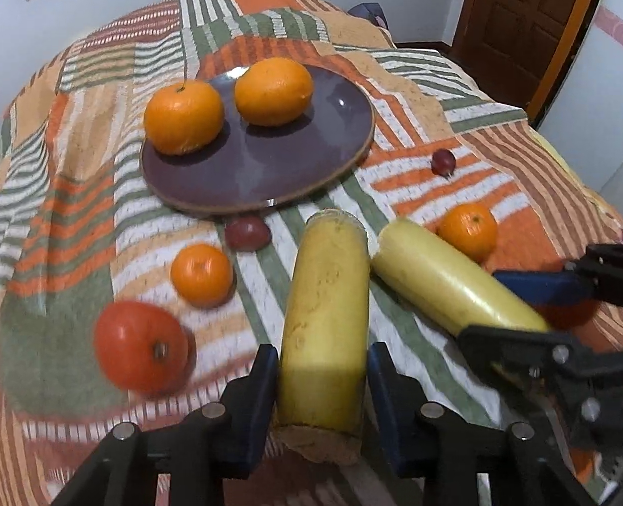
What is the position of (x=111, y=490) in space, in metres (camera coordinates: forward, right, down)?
(0.041, -0.045, 0.050)

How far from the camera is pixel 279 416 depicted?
0.316 ft

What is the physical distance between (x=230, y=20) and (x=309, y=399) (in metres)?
0.53

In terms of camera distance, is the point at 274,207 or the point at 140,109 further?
the point at 140,109

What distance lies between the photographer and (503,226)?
184 mm

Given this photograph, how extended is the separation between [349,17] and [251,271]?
0.52 m

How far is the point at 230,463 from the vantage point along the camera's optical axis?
0.06 meters

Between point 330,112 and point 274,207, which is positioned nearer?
point 274,207

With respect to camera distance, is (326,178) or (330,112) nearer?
(326,178)

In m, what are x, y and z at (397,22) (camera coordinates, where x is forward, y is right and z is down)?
(1.450, 0.499, -1.432)

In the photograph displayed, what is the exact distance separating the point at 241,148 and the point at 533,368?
0.785ft

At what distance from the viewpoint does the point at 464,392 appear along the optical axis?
0.401ft

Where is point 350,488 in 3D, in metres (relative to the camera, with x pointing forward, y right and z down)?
(0.099, 0.015, 0.096)

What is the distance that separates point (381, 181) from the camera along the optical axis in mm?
210

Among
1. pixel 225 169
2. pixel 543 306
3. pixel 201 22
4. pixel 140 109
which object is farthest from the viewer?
pixel 201 22

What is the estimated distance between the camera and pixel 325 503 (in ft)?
0.32

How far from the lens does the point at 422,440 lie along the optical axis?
0.07 m

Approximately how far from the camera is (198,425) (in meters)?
0.07

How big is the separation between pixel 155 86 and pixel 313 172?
27.6 cm

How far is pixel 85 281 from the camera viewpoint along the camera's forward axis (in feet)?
0.58

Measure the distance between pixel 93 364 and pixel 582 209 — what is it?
40.9 cm

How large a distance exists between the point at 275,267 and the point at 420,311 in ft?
0.27

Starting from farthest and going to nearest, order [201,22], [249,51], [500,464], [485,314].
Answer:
[201,22] > [249,51] > [485,314] > [500,464]
